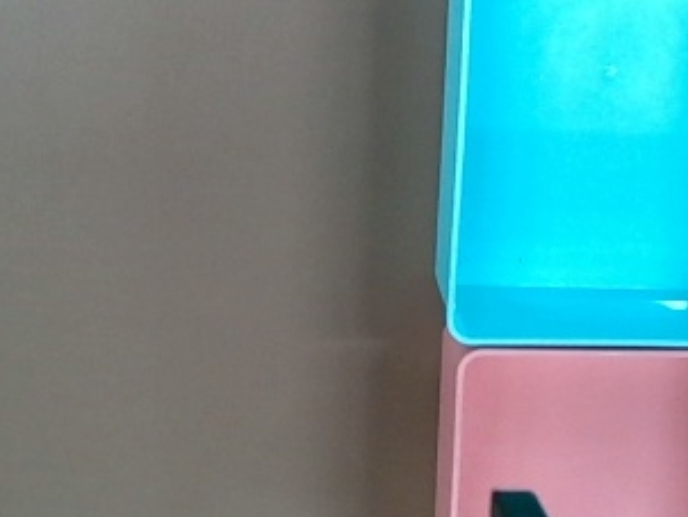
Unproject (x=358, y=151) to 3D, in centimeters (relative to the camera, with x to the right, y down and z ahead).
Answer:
(1.0, -7.3, 59.8)

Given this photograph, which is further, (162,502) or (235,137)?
(162,502)

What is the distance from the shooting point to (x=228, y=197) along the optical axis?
599 millimetres

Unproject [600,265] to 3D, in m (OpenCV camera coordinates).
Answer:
(0.178, 0.004, 0.626)

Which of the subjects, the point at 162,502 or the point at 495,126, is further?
the point at 162,502

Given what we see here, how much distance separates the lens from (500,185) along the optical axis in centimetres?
61.0

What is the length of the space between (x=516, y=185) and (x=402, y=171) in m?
0.08

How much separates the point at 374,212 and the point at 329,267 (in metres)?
0.05

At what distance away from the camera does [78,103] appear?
1.896 ft

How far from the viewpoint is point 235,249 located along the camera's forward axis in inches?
23.88

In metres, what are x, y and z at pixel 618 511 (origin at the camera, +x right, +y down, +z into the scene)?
(0.198, 0.182, 0.665)

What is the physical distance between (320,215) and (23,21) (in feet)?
0.78

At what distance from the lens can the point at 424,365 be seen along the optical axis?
633 mm

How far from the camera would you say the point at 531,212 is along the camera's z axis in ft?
2.02

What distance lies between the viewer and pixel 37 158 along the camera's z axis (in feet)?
1.92

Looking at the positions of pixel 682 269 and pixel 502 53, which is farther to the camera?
pixel 682 269

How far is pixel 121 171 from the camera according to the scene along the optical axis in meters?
0.59

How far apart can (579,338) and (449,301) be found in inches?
3.25

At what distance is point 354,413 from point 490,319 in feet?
0.44

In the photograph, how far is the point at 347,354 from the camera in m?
0.63

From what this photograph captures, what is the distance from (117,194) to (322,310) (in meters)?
0.16
